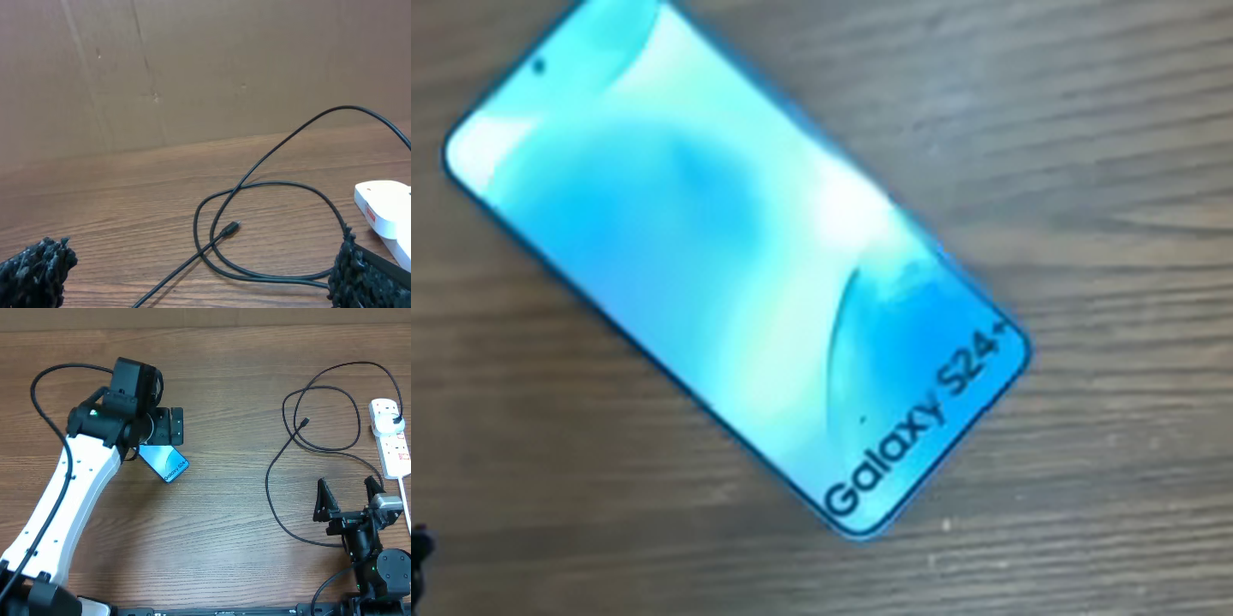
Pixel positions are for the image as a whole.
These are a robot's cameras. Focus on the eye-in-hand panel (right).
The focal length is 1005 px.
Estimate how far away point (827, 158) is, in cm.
27.3
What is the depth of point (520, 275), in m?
0.273
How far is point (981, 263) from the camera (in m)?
0.286
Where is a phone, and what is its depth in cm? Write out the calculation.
Location: (738, 247)
Edges: (529, 56), (953, 444)
Apparent span = √((953 − 529)² + (444 − 56)²) = 575 px
Real span ≈ 15.6 cm
Distance = focal length × real span / apparent span = 1005 × 15.6 / 575 = 27.3 cm
